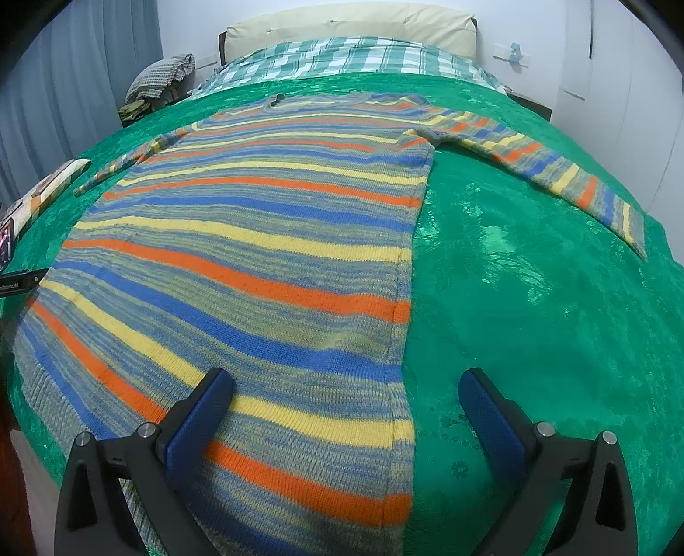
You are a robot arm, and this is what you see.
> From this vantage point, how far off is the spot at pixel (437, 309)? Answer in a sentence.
The spot at pixel (437, 309) has a depth from the camera of 11.2 centimeters.
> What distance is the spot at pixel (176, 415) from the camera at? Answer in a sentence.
The spot at pixel (176, 415) has a depth from the camera of 6.8 centimeters.
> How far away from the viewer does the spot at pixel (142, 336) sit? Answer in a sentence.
The spot at pixel (142, 336) appears at a camera distance of 10.5 centimeters.
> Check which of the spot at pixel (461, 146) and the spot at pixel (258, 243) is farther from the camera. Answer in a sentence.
Between the spot at pixel (461, 146) and the spot at pixel (258, 243), the object deeper in the scene is the spot at pixel (461, 146).
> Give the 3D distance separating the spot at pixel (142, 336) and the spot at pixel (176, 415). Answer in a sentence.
The 3D distance between the spot at pixel (142, 336) and the spot at pixel (176, 415) comes to 6.0 centimeters.
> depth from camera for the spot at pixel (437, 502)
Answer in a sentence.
Along the camera's viewing axis, the spot at pixel (437, 502) is 6.3 centimeters out.
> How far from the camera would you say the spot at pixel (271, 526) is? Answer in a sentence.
By my estimate, the spot at pixel (271, 526) is 5.8 centimeters from the camera.
